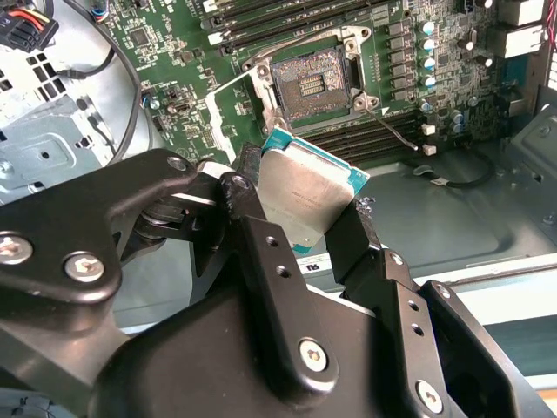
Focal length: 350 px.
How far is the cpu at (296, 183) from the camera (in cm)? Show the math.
Actual size: about 4.3 cm
Endpoints: (261, 155), (338, 217)
Size in the image = sqrt((338 - 261)^2 + (217 - 155)^2) = 99 px
Distance = focal length * actual size / size in the image = 350 * 4.3 / 99 = 15.2 cm
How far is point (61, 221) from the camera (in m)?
0.069
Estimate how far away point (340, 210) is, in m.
0.147
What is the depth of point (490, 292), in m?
0.207
